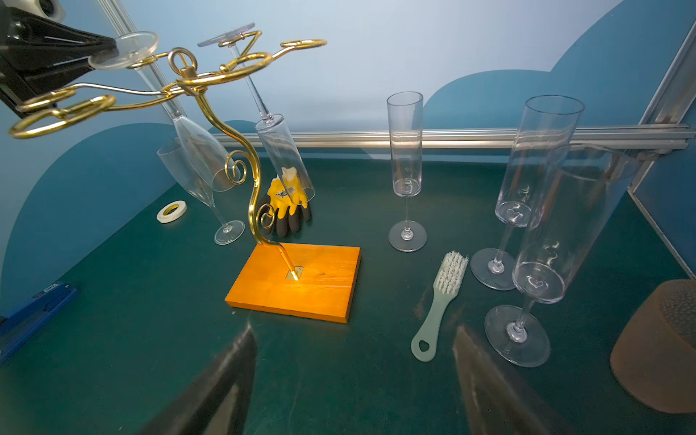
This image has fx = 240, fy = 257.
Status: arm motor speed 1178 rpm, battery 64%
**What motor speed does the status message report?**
The reported motor speed is 1178 rpm.

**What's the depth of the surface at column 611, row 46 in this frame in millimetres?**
409

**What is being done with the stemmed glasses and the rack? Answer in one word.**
Hanging

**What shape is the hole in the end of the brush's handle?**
A heart

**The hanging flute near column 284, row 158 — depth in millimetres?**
381

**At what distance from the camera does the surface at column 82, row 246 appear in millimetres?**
637

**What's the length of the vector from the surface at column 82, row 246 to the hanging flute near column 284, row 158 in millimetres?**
673

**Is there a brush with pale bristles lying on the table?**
Yes, there is

